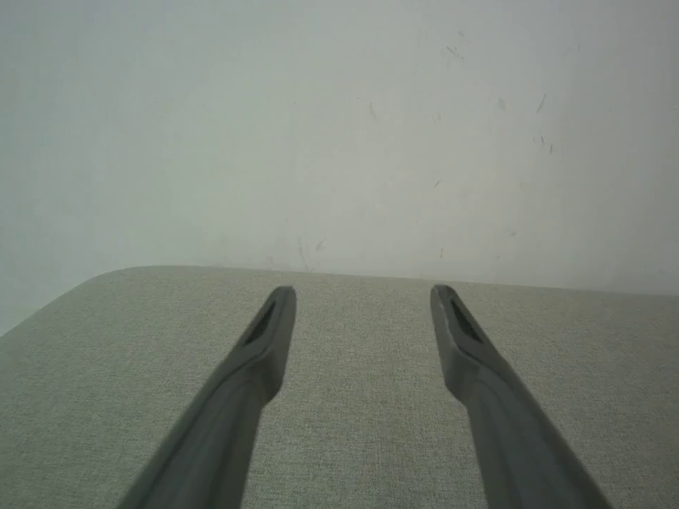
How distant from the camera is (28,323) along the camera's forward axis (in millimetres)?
434

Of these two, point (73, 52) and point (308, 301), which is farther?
point (73, 52)

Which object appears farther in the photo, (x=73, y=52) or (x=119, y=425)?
(x=73, y=52)

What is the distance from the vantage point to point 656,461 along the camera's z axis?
0.232 metres

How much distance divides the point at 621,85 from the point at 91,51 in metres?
0.837

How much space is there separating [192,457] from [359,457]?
0.221m

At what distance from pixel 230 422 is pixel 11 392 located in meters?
0.377

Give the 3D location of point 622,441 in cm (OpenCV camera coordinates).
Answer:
(21.8, 14.6, 24.8)

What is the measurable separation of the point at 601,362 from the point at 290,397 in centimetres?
30.4

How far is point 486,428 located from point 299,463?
21.7 centimetres

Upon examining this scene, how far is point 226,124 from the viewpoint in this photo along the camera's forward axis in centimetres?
59.4

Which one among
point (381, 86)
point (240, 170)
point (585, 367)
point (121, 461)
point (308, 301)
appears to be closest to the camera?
point (121, 461)

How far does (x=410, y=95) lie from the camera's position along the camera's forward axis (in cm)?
53.9

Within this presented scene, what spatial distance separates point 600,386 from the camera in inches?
11.72

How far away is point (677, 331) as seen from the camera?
38.9 centimetres

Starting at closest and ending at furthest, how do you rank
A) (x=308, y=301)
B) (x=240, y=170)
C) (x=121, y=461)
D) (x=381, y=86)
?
(x=121, y=461)
(x=308, y=301)
(x=381, y=86)
(x=240, y=170)

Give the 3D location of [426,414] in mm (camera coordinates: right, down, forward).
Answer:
(69, 127, 275)

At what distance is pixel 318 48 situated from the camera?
1.733ft

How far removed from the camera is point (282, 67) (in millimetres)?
546

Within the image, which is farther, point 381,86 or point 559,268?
point 559,268

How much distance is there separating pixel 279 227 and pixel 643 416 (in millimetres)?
572

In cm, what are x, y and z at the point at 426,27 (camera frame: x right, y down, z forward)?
(12.8, -33.6, 49.7)

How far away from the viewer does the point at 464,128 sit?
550 mm
